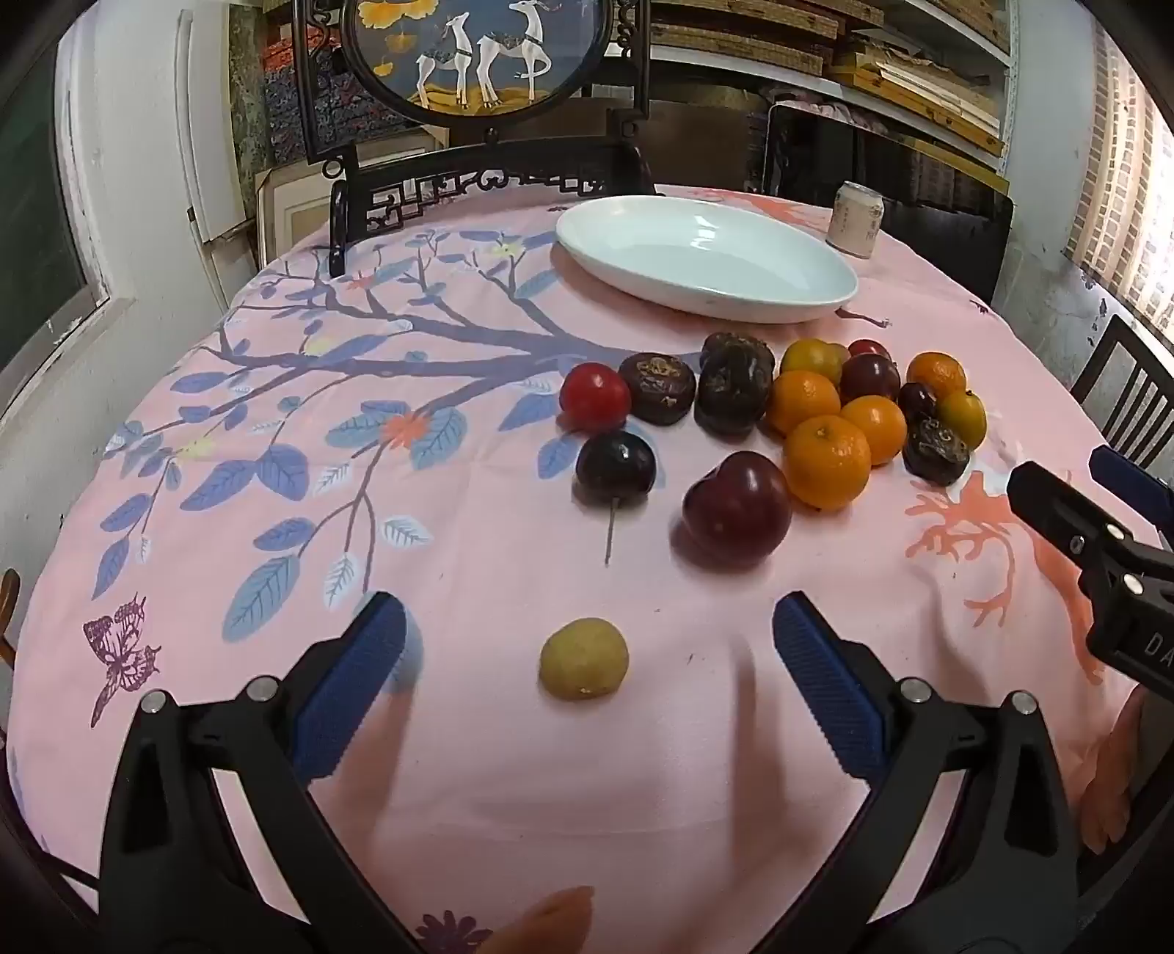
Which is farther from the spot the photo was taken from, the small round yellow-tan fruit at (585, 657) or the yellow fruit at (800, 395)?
yellow fruit

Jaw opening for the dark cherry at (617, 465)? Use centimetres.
3.1

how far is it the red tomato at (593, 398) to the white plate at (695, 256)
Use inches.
9.8

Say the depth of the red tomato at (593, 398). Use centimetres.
19.7

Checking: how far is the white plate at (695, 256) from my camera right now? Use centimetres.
36.4

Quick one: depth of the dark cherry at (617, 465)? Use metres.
0.170

